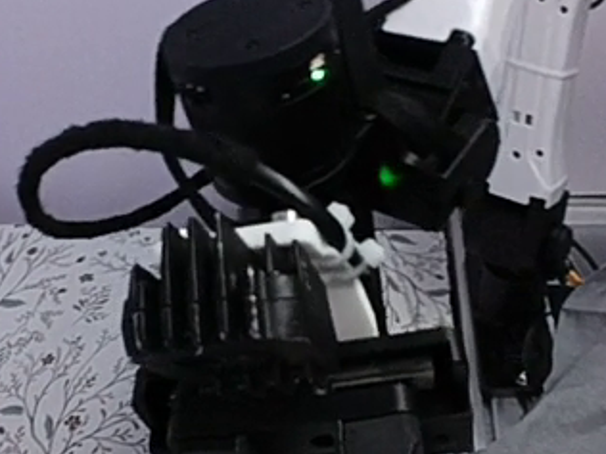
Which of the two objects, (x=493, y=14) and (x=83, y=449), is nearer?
(x=493, y=14)

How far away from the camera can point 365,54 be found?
229 mm

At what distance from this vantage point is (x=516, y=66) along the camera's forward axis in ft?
1.449

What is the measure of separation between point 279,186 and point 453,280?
546 millimetres

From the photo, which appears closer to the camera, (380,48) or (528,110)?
(380,48)

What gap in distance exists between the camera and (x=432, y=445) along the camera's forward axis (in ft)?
0.661

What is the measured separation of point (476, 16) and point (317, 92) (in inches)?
5.29

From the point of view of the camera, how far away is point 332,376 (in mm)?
181

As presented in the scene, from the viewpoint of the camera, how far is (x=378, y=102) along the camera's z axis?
243 millimetres

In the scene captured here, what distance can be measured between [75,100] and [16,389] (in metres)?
0.364

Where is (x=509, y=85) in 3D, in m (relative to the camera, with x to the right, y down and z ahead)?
(0.149, -0.103, 0.451)

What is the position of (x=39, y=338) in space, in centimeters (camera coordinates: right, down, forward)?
(-26.4, 11.2, 61.4)

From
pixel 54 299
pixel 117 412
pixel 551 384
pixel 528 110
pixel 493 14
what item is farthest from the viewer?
pixel 54 299

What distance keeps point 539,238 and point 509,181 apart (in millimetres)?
51

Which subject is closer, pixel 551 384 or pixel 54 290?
pixel 551 384

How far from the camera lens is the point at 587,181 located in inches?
28.82

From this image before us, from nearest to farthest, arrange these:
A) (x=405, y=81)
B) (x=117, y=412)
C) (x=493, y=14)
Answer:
(x=405, y=81) < (x=493, y=14) < (x=117, y=412)

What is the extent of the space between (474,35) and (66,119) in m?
0.613

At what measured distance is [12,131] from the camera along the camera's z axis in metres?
0.790

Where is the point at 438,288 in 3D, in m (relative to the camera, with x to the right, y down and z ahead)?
(0.134, 0.061, 0.639)

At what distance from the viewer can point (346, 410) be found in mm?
171

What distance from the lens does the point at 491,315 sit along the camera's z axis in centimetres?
55.4

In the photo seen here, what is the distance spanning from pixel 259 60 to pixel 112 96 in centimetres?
60.8
